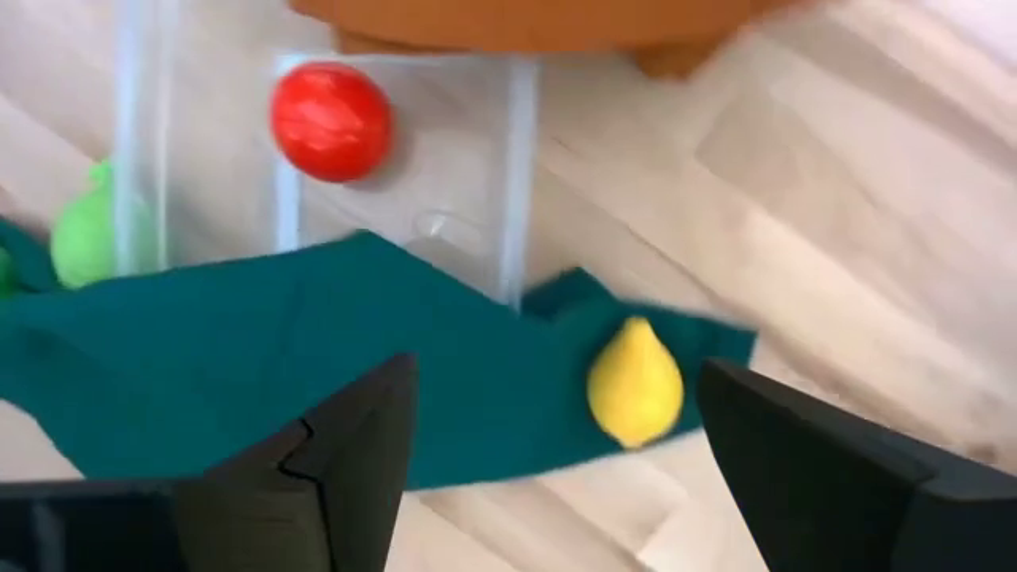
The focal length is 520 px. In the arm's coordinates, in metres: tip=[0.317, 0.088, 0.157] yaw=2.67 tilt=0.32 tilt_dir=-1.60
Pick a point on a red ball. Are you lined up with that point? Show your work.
Red ball: pixel (334, 127)
Where the gripper would land: (572, 311)
Error right in the image ≈ -0.106 m
Error up in the image ≈ 0.082 m
Image right, in the arm's axes = (cos(yaw), sin(yaw)) = (cos(2.67), sin(2.67)) = (-0.891, 0.454)
Image up, in the arm's axes = (-sin(yaw), cos(yaw)) = (-0.454, -0.891)
Move = error right × image right + error up × image up = -0.106 × (-0.891, 0.454) + 0.082 × (-0.454, -0.891) = (0.057, -0.121) m
Target = tip + move = (0.317, 0.088) + (0.057, -0.121) = (0.374, -0.033) m
Distance to move = √(0.057² + (-0.121)²) = 0.134 m
Lined up (within 0.02 m)? 0.134 ≥ 0.02, so no
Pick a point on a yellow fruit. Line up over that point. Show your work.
Yellow fruit: pixel (633, 386)
Where the gripper would land: (572, 311)
Error right in the image ≈ 0.028 m
Error up in the image ≈ -0.034 m
Image right, in the arm's axes = (cos(yaw), sin(yaw)) = (cos(2.67), sin(2.67)) = (-0.891, 0.454)
Image up, in the arm's axes = (-sin(yaw), cos(yaw)) = (-0.454, -0.891)
Move = error right × image right + error up × image up = 0.028 × (-0.891, 0.454) + (-0.034) × (-0.454, -0.891) = (-0.010, 0.043) m
Target = tip + move = (0.317, 0.088) + (-0.010, 0.043) = (0.307, 0.131) m
Distance to move = √((-0.010)² + 0.043²) = 0.044 m
Lined up before moving (within 0.02 m)? 0.044 ≥ 0.02, so no
